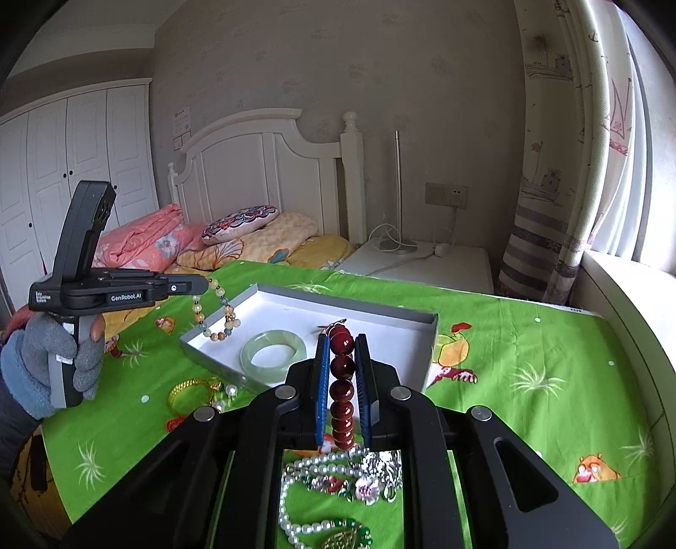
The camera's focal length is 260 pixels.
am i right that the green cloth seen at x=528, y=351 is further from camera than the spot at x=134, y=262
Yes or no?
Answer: no
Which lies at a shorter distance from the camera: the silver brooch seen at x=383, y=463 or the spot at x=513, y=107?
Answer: silver brooch seen at x=383, y=463
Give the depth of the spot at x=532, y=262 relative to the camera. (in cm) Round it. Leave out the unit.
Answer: 58
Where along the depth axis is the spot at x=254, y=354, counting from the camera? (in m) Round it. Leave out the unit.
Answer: 0.30
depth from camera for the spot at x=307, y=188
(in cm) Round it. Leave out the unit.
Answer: 116
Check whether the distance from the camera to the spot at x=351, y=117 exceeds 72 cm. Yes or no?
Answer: yes
